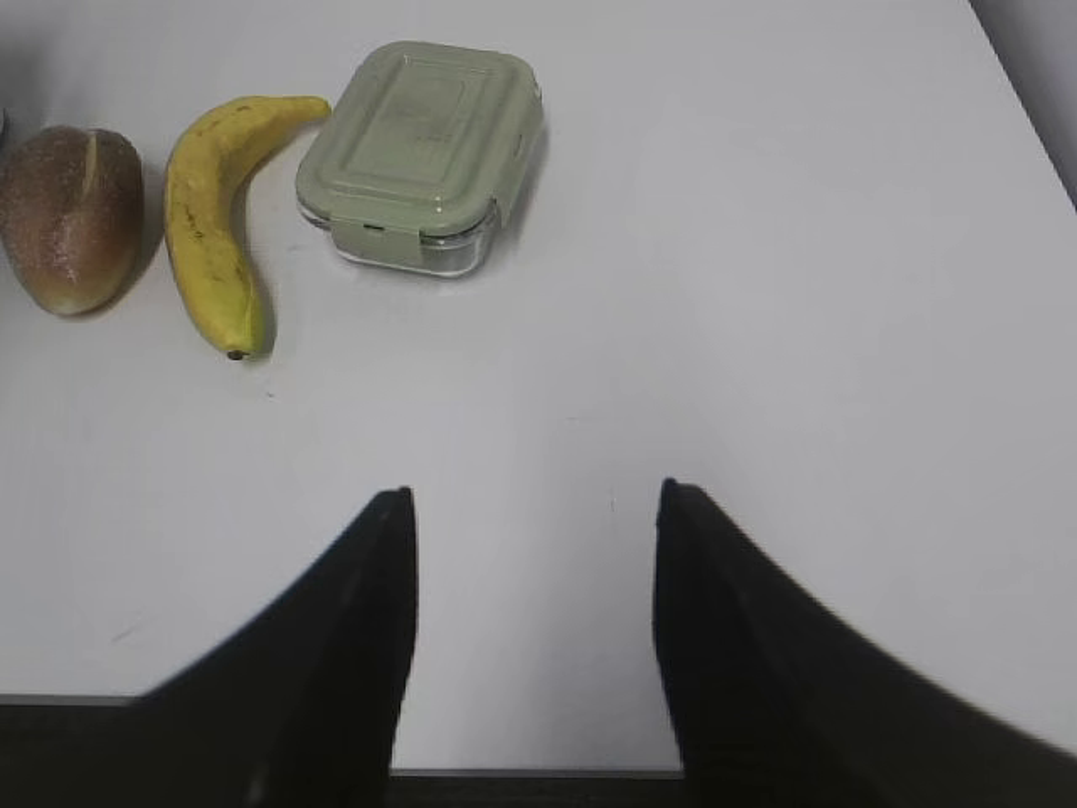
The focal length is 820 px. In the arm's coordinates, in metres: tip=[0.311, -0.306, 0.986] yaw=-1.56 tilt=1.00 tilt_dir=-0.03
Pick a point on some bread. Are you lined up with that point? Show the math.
Bread: pixel (68, 217)
Spot straight below the gripper: (487, 771)
Offset right in the picture ≈ -0.209 m
Offset up in the picture ≈ 0.245 m
Picture right, in the arm's axes = (cos(yaw), sin(yaw)) = (cos(-1.56), sin(-1.56)) = (0.011, -1.000)
Picture up, in the arm's axes = (-sin(yaw), cos(yaw)) = (1.000, 0.011)
Move = offset right * picture right + offset up * picture up = -0.209 * (0.011, -1.000) + 0.245 * (1.000, 0.011) = (0.243, 0.212) m
New position = tip + move = (0.311, -0.306) + (0.243, 0.212) = (0.554, -0.094) m
Length of the move = sqrt(0.243^2 + 0.212^2) = 0.322 m
Lined up (within 0.02 m)? 0.322 >= 0.02, so no
